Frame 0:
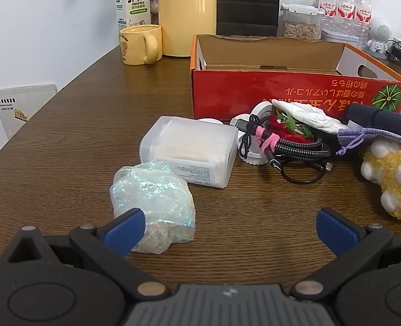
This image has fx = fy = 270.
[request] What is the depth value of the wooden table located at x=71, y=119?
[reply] 37.6 cm
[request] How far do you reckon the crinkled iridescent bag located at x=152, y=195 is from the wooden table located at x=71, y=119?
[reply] 27.2 cm
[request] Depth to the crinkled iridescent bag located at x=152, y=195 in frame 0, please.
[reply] 17.8 cm
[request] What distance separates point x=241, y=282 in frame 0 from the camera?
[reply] 17.9 cm
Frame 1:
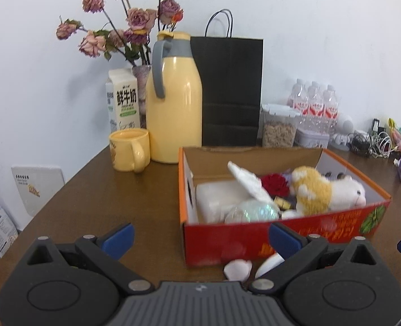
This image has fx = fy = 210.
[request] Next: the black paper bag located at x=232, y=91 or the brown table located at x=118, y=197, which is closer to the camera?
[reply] the brown table
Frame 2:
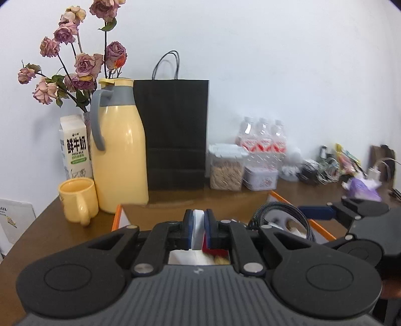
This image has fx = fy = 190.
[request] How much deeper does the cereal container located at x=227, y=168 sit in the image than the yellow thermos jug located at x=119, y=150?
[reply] 17.6 cm
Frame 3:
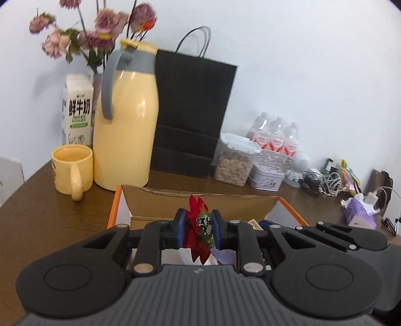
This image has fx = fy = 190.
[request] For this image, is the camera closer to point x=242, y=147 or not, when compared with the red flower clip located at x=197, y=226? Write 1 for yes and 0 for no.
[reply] 0
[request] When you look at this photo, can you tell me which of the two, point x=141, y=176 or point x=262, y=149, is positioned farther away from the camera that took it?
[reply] point x=262, y=149
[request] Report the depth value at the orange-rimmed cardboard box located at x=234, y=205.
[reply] 35.7 cm
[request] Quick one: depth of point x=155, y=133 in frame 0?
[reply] 25.3 cm
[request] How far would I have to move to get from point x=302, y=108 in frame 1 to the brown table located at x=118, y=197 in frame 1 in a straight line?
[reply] 61.1 cm
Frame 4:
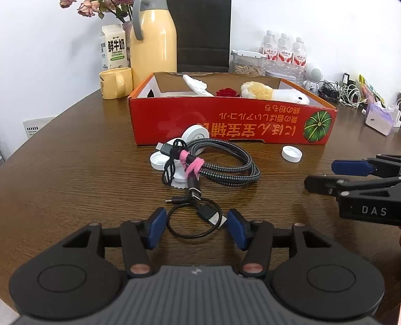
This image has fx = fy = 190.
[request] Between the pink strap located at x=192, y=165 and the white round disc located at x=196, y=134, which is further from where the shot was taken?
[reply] the white round disc
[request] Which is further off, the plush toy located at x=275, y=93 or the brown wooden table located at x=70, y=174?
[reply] the plush toy
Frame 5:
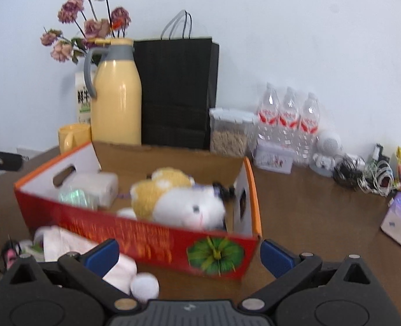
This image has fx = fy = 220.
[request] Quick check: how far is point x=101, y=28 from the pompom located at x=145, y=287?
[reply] 62.2 cm
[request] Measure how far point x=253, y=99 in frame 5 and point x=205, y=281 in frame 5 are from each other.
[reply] 55.7 cm
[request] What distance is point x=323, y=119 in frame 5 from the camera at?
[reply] 59.2 cm
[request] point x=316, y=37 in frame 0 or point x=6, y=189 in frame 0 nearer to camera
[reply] point x=6, y=189 in frame 0
